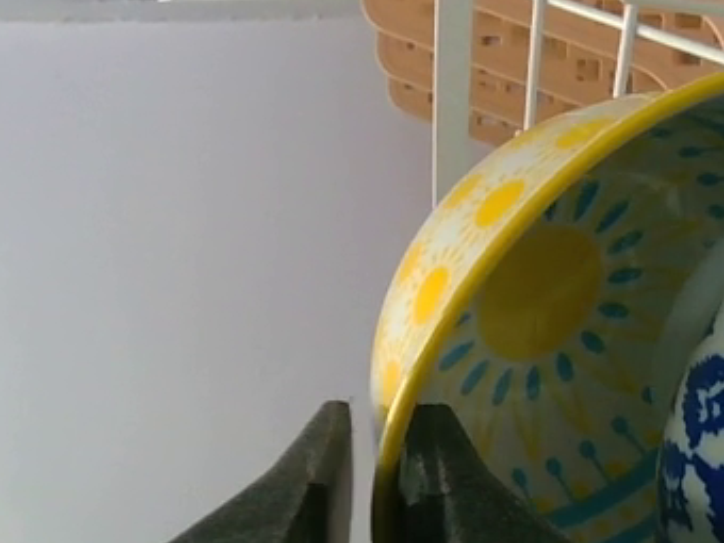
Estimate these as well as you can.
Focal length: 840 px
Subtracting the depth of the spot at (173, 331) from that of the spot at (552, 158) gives -22.6 inches.
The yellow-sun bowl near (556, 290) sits 7.3 inches from the camera.
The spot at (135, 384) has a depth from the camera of 27.4 inches.
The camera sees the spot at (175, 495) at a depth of 26.7 inches.
